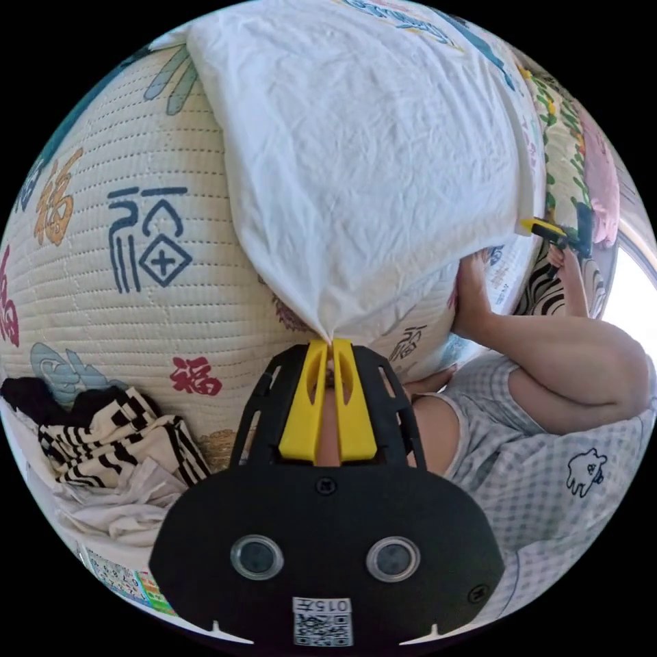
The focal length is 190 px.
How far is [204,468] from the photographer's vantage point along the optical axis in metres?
0.151

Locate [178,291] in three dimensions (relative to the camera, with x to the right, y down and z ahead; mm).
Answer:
(-86, -24, 86)

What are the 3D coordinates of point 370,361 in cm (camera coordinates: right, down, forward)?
(2.1, 1.4, 10.0)

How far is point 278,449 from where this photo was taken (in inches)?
2.46

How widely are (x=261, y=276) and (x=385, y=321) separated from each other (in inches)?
4.85

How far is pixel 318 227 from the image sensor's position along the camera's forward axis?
4.12 inches

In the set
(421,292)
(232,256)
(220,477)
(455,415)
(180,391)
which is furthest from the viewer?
(455,415)

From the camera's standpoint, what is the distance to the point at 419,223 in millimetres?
134

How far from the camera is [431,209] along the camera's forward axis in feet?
0.427

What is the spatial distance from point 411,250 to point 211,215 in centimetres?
14.6

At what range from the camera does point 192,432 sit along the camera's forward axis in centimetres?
15.2

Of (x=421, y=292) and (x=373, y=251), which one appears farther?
(x=421, y=292)

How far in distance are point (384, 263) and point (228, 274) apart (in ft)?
0.360

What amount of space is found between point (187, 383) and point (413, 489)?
156mm

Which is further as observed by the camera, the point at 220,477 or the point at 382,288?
the point at 382,288

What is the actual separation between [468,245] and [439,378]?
326mm

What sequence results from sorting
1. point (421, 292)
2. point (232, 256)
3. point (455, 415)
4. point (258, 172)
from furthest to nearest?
point (455, 415) > point (421, 292) > point (232, 256) > point (258, 172)

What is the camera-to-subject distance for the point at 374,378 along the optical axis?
89mm

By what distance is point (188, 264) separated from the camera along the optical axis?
8.2 centimetres

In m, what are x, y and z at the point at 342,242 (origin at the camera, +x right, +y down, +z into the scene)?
(0.007, -0.060, 0.116)

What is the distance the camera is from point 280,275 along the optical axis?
105 millimetres

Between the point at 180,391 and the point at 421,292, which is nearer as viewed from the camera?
the point at 180,391

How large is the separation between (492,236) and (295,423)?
302mm
